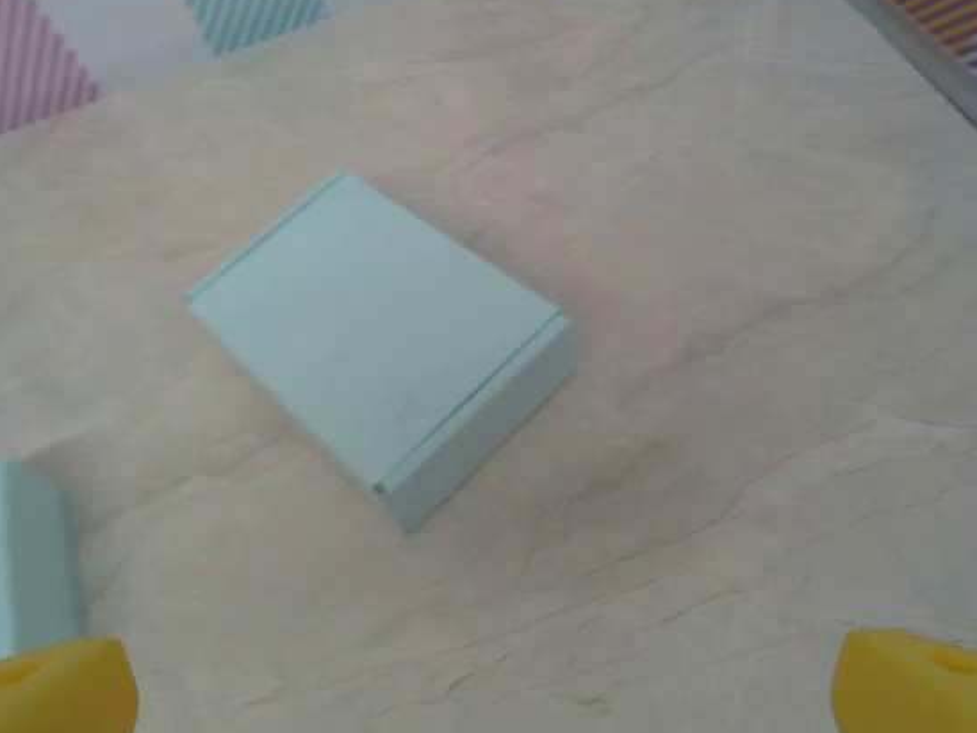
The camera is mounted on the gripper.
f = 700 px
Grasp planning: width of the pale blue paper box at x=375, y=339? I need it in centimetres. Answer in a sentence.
The pale blue paper box at x=375, y=339 measures 10.3 centimetres across.
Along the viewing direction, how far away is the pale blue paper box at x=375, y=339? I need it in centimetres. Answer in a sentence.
From the lens, the pale blue paper box at x=375, y=339 is about 29.1 centimetres away.
